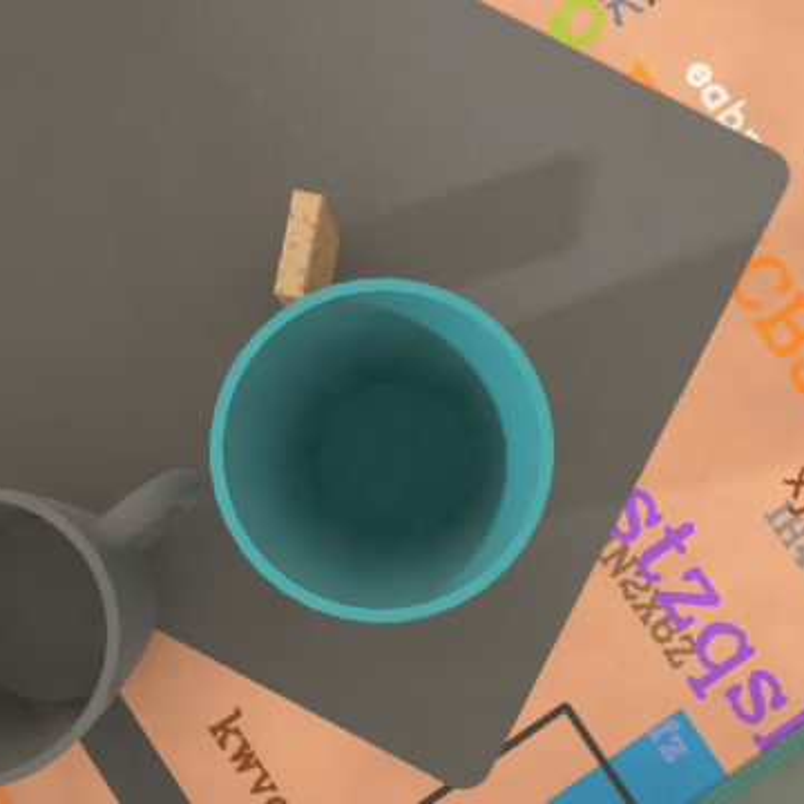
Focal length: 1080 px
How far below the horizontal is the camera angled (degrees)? 86 degrees
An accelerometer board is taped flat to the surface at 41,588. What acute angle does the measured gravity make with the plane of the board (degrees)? 90 degrees
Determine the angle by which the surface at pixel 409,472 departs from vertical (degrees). 90 degrees
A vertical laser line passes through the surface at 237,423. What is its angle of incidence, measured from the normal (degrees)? 83 degrees
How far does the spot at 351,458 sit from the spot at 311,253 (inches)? 3 inches
